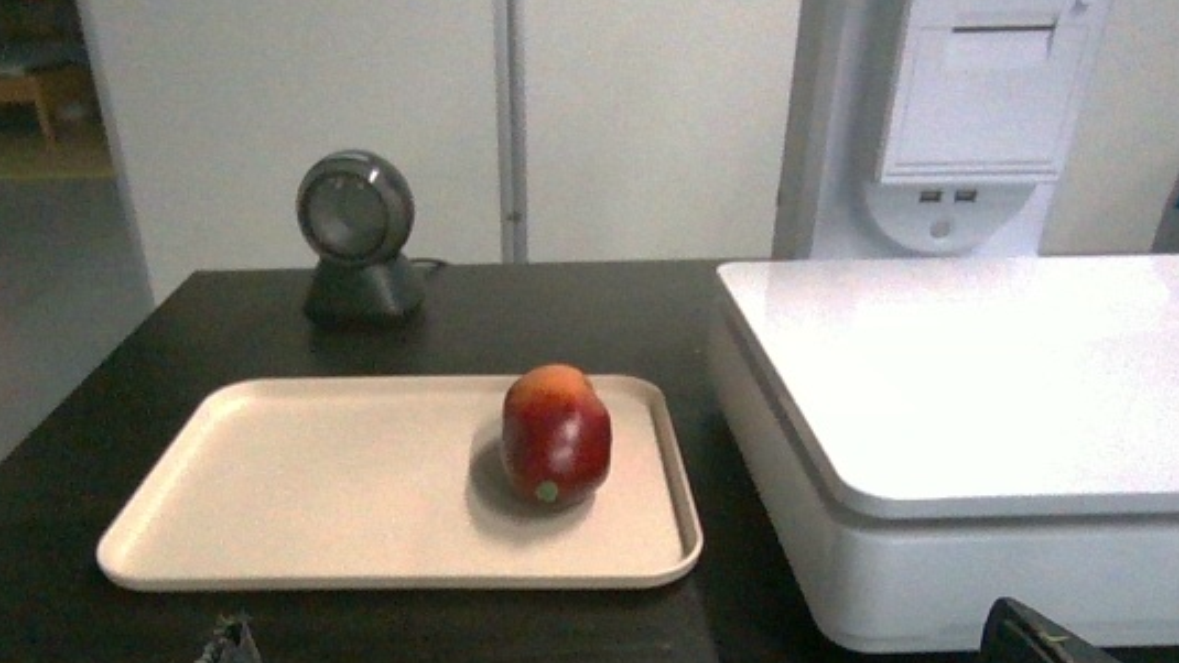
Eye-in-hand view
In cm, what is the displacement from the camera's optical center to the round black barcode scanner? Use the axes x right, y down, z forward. (-14.8, -17.4, 71.1)
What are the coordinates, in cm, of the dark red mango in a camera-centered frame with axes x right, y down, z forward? (0.9, -1.0, 45.7)
